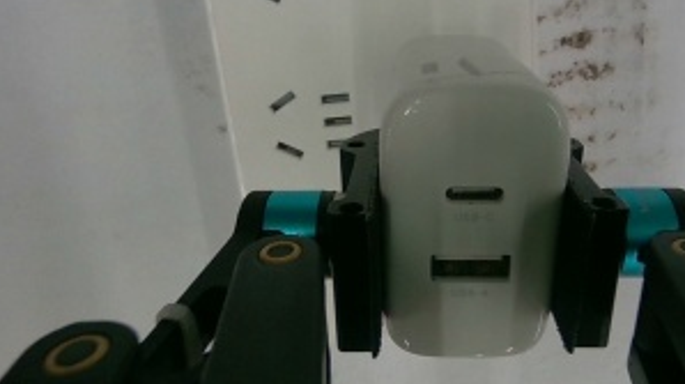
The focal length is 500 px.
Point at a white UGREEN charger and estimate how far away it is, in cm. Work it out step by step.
Location: (474, 127)
Edge pixels: (385, 196), (562, 196)
Apparent span = 562 - 385 = 177 px
Actual span: about 2.9 cm
Distance from the camera = focal length * actual span / apparent span = 500 * 2.9 / 177 = 8.2 cm
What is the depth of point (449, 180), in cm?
8.0
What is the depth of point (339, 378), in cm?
19.5
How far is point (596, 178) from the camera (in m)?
0.177
